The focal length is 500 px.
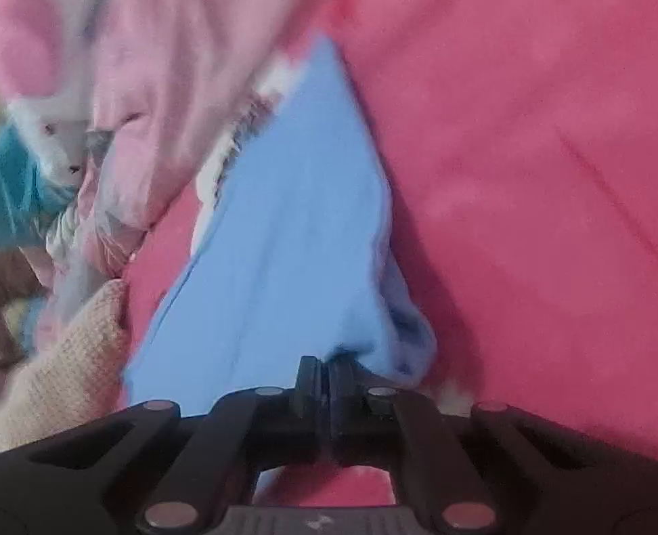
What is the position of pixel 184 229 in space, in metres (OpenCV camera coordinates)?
(-0.157, -0.041, 0.536)

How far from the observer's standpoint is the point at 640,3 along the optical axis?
12.8cm

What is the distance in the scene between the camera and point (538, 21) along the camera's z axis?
16.8 cm

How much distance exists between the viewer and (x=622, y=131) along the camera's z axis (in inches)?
5.14

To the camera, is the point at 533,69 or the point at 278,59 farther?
the point at 278,59

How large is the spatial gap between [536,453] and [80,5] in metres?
0.766

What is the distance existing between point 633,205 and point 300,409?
0.105 meters

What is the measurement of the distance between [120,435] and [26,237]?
1117mm

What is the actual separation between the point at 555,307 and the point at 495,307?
0.92 inches

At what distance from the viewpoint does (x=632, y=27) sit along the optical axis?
0.130 m

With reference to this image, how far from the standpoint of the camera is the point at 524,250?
0.506 ft

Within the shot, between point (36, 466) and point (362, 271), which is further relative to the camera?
point (362, 271)

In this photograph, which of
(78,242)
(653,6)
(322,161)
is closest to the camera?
(653,6)

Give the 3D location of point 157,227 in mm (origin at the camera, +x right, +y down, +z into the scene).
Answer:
(-234, -53, 662)

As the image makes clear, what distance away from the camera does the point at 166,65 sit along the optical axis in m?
0.508

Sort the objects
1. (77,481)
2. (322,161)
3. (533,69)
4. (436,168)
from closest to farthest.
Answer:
(77,481)
(533,69)
(436,168)
(322,161)

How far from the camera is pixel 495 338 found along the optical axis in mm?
155

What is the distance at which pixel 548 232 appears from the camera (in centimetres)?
14.8

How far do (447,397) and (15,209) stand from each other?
1.019 meters

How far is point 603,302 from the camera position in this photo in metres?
0.126

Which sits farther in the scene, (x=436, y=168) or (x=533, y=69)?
(x=436, y=168)

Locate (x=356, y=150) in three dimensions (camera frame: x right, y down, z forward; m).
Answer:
(0.014, -0.059, 0.250)

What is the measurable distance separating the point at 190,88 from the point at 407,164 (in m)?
0.380
